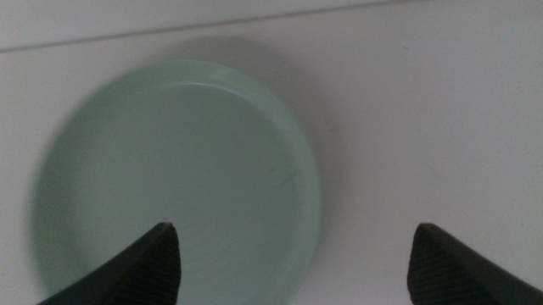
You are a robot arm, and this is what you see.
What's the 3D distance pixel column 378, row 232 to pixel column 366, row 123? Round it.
Approx. 3 inches

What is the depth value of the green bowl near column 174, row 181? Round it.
Approx. 10 inches

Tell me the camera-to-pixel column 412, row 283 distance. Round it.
Approx. 4 inches

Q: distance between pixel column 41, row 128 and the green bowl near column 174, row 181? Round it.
Approx. 4 inches

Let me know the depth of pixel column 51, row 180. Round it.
Approx. 10 inches

